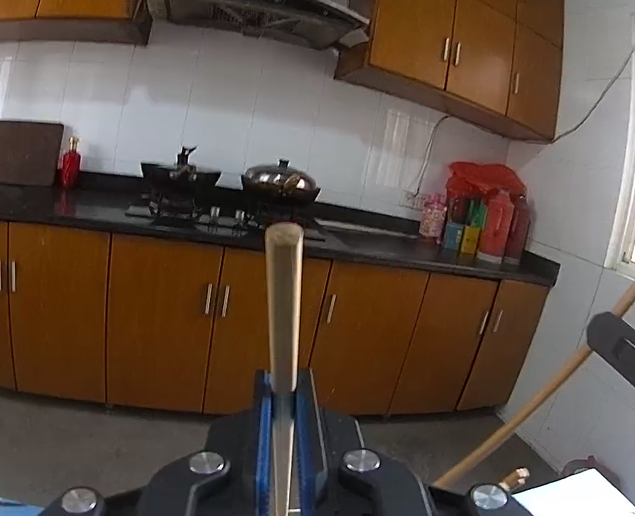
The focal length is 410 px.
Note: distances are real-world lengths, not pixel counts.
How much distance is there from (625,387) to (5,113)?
2943mm

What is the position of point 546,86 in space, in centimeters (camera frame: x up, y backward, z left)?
(87.9, -173.4, -117.3)

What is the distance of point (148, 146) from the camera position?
1643 mm

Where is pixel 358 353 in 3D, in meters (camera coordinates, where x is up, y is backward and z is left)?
(-0.362, -1.546, -0.159)

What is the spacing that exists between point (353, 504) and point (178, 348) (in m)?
1.39

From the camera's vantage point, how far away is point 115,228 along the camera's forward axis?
117.8cm

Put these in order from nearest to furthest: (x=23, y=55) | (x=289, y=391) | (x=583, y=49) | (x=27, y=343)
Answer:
(x=289, y=391), (x=27, y=343), (x=23, y=55), (x=583, y=49)

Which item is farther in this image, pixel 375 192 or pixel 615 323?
pixel 375 192

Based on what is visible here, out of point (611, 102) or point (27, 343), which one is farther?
point (611, 102)

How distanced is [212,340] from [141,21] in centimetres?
125.5

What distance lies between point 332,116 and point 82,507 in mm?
1929

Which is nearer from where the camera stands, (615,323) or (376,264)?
(615,323)

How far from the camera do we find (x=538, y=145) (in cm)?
193.5

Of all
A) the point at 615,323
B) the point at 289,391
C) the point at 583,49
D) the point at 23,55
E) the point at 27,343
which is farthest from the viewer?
the point at 583,49

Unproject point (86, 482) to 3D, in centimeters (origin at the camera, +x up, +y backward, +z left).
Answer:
(-68.9, -98.8, 70.3)

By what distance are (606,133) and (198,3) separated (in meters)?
1.82

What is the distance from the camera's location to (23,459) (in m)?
0.95

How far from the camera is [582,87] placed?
5.328 ft

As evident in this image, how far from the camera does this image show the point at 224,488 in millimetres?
70

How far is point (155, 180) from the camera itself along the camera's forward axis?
1.38m

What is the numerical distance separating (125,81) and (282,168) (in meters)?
0.83

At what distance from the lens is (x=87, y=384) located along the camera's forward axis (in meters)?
1.27

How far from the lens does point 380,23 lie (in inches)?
56.81
